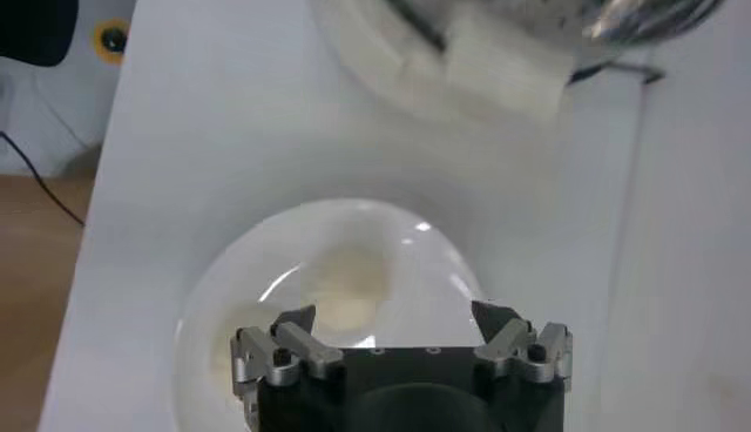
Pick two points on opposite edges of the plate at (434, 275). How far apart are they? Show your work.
Real span ≈ 27.6 cm
Opposite edges: (175, 350), (456, 251)
Span in pixels = √((456 − 175)² + (350 − 251)²) = 298 px
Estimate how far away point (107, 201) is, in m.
0.33
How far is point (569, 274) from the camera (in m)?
0.48
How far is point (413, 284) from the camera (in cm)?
41.0
